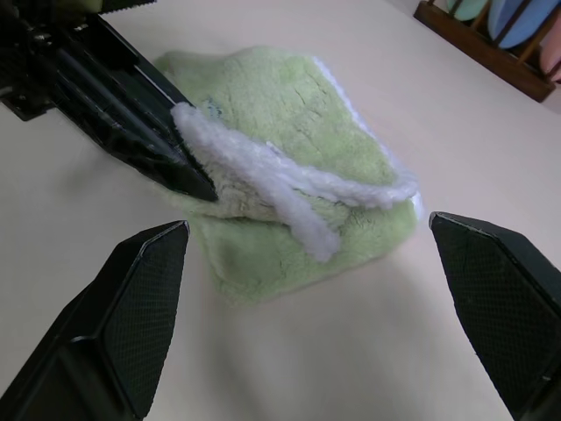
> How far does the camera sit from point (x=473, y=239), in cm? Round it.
8 cm.
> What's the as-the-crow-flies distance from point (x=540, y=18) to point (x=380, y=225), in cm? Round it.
38 cm.
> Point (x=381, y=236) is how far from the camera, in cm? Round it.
17 cm.
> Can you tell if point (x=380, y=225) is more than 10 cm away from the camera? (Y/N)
Y.
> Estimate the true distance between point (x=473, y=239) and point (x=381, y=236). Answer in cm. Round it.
9 cm.
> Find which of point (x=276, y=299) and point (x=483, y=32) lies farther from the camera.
Point (x=483, y=32).
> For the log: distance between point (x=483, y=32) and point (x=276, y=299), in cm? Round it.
44 cm.
